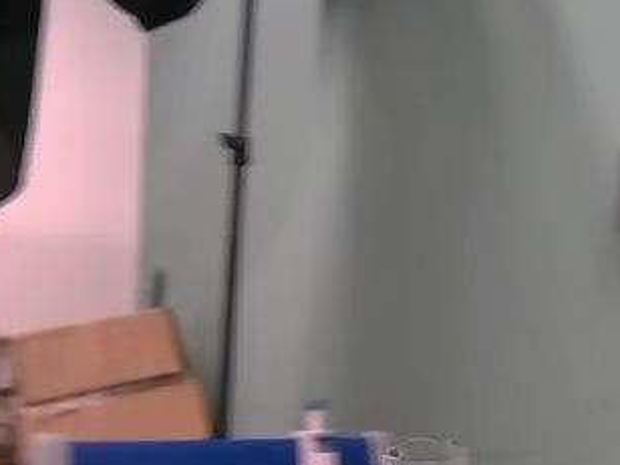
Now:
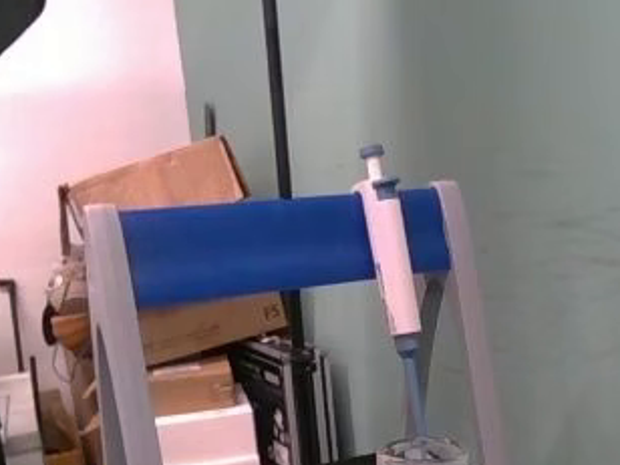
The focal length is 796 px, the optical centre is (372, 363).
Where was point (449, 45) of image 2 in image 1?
[395, 273]
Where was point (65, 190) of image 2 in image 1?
[4, 342]
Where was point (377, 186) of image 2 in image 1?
[316, 439]
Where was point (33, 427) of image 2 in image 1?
out of view
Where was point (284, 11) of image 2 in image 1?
[245, 205]
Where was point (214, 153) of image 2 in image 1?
[158, 325]
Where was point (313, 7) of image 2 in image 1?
[272, 209]
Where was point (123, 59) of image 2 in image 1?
[83, 215]
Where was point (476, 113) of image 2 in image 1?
[412, 338]
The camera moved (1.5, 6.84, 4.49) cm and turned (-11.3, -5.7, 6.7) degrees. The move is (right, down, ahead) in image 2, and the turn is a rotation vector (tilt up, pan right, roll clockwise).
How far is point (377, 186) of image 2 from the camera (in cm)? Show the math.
Same point in image 1: (316, 439)
Lens distortion: small
Corrected for the turn = (316, 439) rotated by (11.3, 5.7, -6.7) degrees = (395, 283)
Parallax in y = 283 - 186 = 97 px
Pixels from centre = 283 - 363 = -80 px
Depth = (focal length × move down - pixels from centre × move ahead) / parallax = (796 × 6.84 - (-80) × 4.49) / 97 = (5444.64 - (-359.2)) / 97 = 5803.84 / 97 = 59.8 cm
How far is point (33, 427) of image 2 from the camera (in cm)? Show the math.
Same point in image 1: out of view, so can't triangulate
Depth by eye ≈ 118.8 cm
